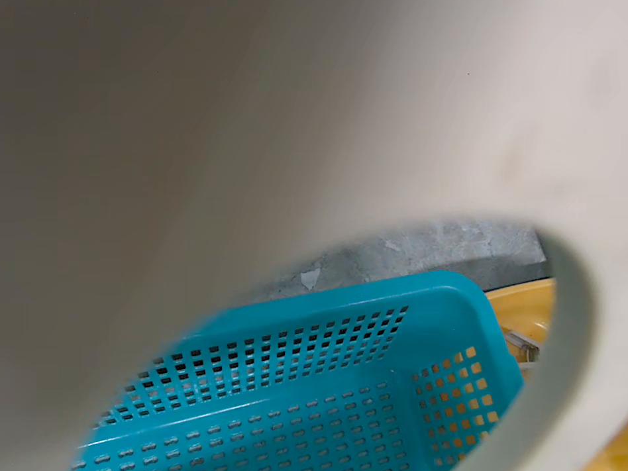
**what depth is the spot at pixel [480, 312] at
Measure in inches. Return JSON.**
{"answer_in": 11.2}

**Depth reading at the spot at pixel [313, 386] in inches? Return JSON.**
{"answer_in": 13.5}

**Depth of the spot at pixel [395, 342] from the viewer in inches? Return JSON.**
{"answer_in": 13.1}

